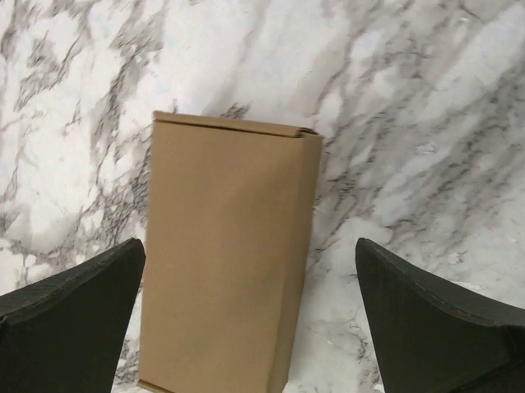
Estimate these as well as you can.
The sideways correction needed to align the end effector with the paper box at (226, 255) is 0.015 m left.
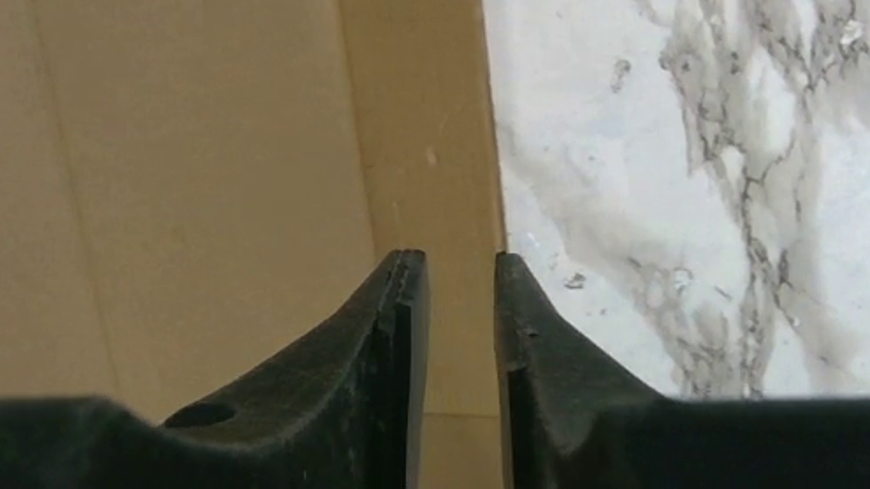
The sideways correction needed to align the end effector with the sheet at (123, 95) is 0.108 m left.
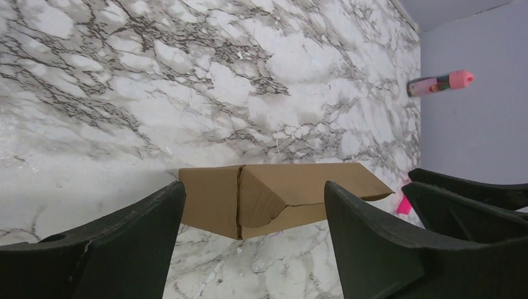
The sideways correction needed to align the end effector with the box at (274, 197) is 0.012 m right.
